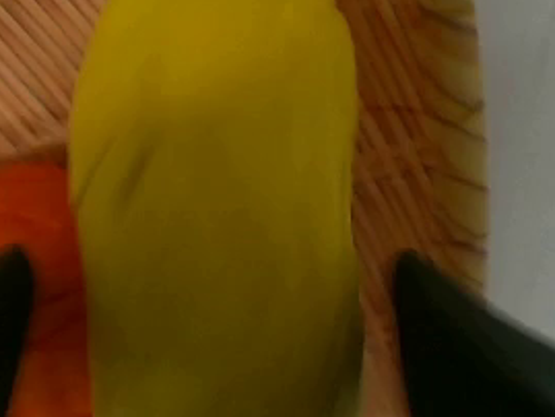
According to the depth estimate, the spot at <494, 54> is 18.9 cm from the camera.
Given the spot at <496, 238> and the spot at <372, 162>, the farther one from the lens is the spot at <496, 238>.
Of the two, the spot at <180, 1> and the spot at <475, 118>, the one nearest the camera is the spot at <180, 1>.
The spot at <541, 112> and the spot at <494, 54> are 1.9 cm apart.
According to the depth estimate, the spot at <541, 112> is 19.5 cm from the camera.
